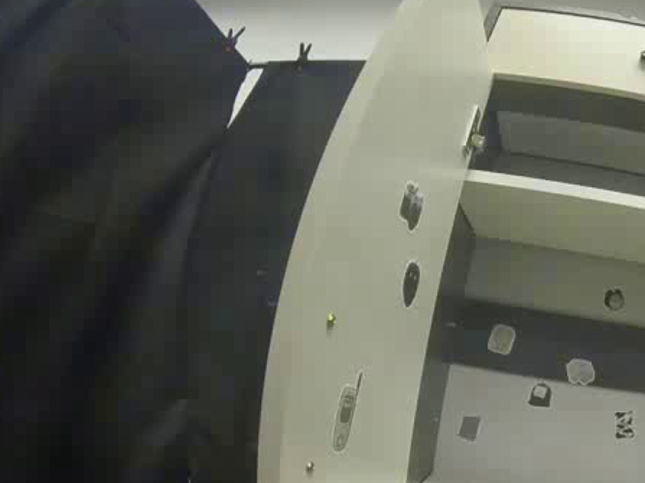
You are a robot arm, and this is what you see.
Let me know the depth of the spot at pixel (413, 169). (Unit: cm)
Around 35.9 centimeters
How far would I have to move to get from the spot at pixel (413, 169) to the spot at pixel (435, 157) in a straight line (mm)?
Around 56 millimeters
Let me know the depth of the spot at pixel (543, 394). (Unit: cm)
Around 61.3 centimeters
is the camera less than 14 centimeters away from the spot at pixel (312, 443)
No
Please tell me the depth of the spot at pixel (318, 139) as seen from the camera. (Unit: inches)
Around 47.2 inches
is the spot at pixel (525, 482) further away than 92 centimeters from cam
No
